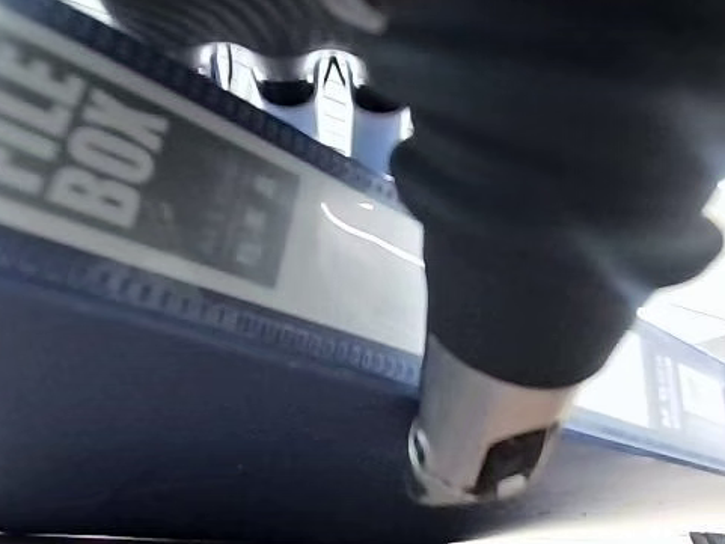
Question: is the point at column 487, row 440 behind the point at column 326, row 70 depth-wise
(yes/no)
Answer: No

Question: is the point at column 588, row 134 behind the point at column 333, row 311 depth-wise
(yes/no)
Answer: No

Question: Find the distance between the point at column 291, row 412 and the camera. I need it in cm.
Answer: That's 9.1 cm.

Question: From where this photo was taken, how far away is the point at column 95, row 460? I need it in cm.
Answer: I'd say 9.4 cm.

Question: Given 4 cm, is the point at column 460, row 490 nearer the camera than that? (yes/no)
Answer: No

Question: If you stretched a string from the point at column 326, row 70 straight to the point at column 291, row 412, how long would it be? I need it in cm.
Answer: Roughly 11.6 cm.

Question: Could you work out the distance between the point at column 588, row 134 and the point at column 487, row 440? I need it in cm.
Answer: approx 5.7 cm

